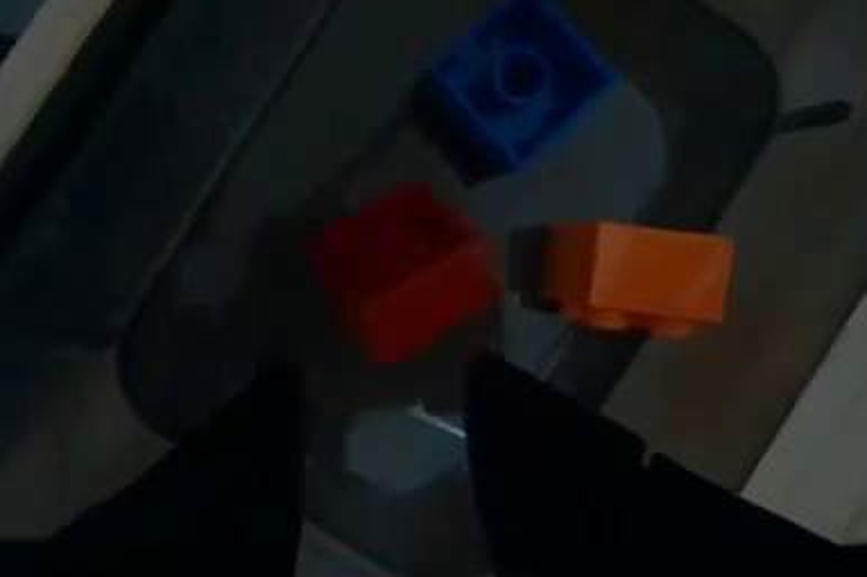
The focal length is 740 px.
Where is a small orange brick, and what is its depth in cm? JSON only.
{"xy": [628, 277], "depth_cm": 16.1}
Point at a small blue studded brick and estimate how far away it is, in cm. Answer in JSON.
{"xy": [517, 78], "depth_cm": 16.9}
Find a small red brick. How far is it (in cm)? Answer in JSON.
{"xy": [397, 268], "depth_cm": 16.2}
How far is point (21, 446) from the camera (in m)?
0.191
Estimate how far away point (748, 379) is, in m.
0.200
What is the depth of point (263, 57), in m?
0.190
